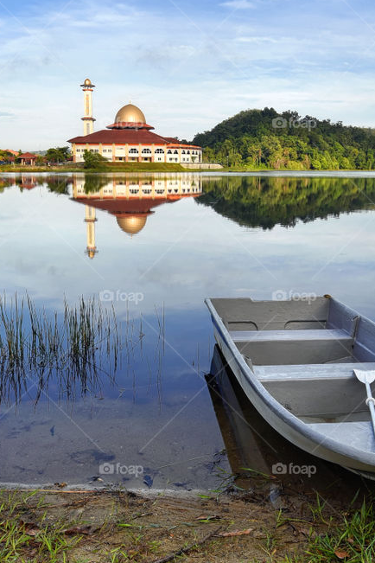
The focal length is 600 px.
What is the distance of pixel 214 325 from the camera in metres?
6.74

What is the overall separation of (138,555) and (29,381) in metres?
3.82

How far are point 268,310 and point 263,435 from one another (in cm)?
219

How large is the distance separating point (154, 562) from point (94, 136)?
71.1m

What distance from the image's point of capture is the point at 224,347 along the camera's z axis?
6071 mm

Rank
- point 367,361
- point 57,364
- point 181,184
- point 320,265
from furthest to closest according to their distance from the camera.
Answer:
1. point 181,184
2. point 320,265
3. point 57,364
4. point 367,361

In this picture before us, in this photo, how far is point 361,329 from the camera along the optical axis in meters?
6.22

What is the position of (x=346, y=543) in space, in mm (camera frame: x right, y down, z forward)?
(897, 1459, 3388)

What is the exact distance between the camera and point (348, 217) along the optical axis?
2471cm

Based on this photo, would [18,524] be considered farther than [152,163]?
No

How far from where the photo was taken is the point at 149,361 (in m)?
7.32

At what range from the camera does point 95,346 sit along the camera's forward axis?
7544mm

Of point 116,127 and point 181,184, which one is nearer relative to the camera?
point 181,184

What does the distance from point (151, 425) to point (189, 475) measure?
103 centimetres

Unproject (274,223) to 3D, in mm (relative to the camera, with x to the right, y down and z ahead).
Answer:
(3315, -2219, 22457)

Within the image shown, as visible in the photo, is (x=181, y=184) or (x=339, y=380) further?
(x=181, y=184)

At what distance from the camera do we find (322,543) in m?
3.38

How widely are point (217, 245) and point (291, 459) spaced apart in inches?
483

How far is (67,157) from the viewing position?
238ft

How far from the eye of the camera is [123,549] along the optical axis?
3.35 meters

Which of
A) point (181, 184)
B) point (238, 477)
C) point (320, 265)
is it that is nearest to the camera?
point (238, 477)

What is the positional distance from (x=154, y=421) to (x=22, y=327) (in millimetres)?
3315

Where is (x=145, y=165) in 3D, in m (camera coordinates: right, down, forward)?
(-4.71, -13.33, 68.35)
